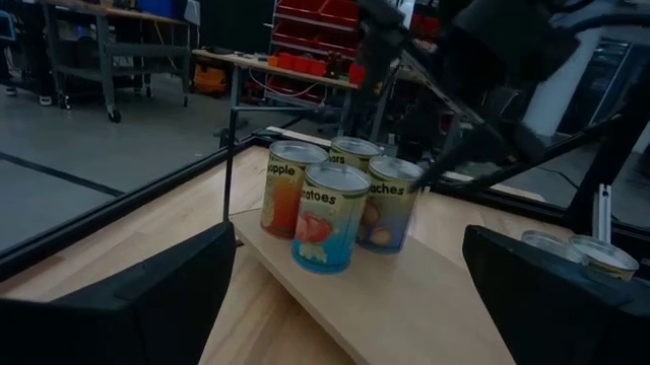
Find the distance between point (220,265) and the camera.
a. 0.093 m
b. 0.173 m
a. 0.093 m

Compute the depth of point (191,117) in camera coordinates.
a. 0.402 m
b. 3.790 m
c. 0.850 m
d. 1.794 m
b. 3.790 m

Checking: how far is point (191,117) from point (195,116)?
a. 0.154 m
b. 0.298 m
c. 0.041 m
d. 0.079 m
d. 0.079 m

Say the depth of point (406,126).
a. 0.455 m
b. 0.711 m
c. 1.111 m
b. 0.711 m

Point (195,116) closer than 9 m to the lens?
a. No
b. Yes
b. Yes

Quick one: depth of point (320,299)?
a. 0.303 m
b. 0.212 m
a. 0.303 m

